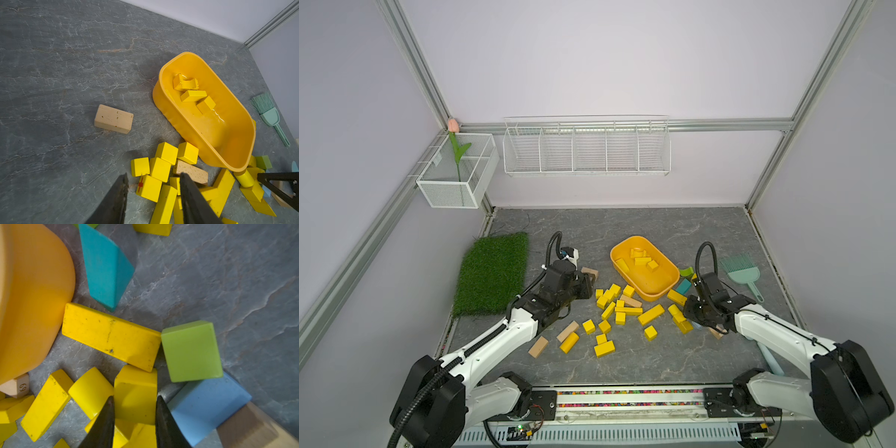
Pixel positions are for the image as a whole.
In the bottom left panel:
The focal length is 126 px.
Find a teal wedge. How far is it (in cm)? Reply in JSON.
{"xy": [106, 268], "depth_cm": 8.5}
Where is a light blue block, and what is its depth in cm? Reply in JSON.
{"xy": [205, 402], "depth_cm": 9.0}
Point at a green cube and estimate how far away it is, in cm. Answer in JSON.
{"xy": [191, 350], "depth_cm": 7.5}
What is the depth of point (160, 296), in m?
0.10
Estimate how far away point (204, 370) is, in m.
0.07
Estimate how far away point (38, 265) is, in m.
0.08
